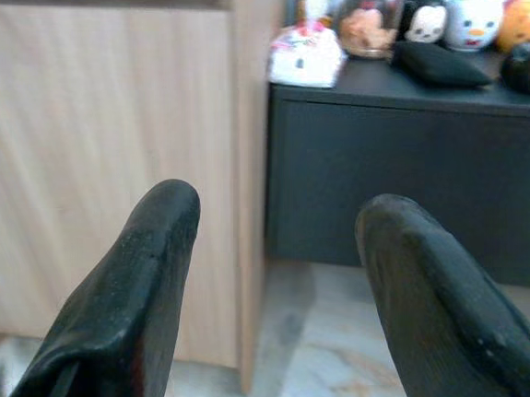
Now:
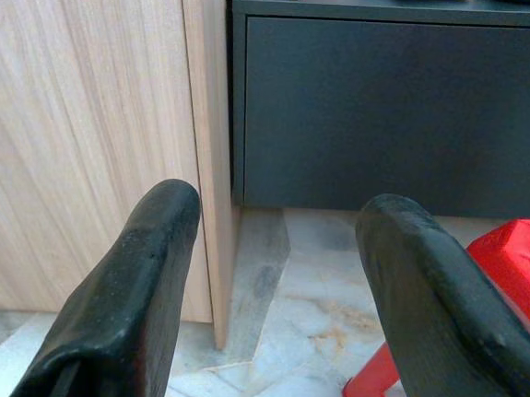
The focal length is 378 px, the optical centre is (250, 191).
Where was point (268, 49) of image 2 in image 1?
[303, 127]
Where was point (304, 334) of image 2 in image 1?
[326, 385]
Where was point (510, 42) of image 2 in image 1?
[522, 130]
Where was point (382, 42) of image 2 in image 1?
[404, 126]
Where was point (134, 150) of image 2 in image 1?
hidden
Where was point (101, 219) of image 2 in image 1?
hidden
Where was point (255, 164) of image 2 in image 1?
[286, 222]
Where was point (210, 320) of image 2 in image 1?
[236, 365]
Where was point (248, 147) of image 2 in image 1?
[281, 208]
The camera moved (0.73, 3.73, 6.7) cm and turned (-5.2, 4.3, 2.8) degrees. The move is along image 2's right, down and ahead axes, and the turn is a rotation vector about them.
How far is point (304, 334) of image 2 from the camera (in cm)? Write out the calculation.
In image 1: (326, 385)
Lens distortion: small
Corrected for the turn = (326, 385) rotated by (5.2, -4.3, -2.8) degrees = (302, 338)
Disparity in y = 338 - 334 = 4 px, too small to triangulate
Estimated depth ~ 72.8 cm
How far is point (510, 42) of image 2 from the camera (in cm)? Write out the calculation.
In image 1: (522, 130)
Lens distortion: small
Corrected for the turn = (522, 130) rotated by (5.2, -4.3, -2.8) degrees = (482, 86)
Disparity in y = 86 - 42 = 44 px
Pixels from centre = 86 - 191 = -105 px
Depth = (focal length * move down - pixels from centre * move ahead) / disparity = (378 * 3.73 - (-105) * 6.7) / 44 = (1409.94 - (-703.5)) / 44 = 2113.44 / 44 = 48.0 cm
